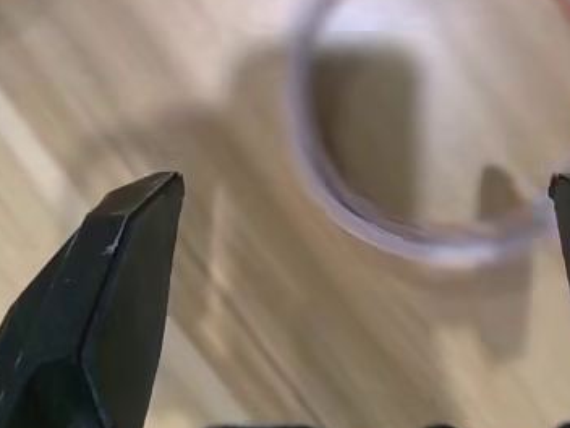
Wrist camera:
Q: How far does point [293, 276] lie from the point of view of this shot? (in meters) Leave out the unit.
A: 0.174
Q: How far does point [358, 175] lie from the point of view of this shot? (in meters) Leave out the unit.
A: 0.168
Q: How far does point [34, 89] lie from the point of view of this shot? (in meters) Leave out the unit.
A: 0.169
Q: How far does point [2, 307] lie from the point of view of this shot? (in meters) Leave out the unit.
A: 0.180
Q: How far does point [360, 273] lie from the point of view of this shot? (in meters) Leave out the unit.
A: 0.172
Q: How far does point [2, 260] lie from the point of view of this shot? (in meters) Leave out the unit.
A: 0.177
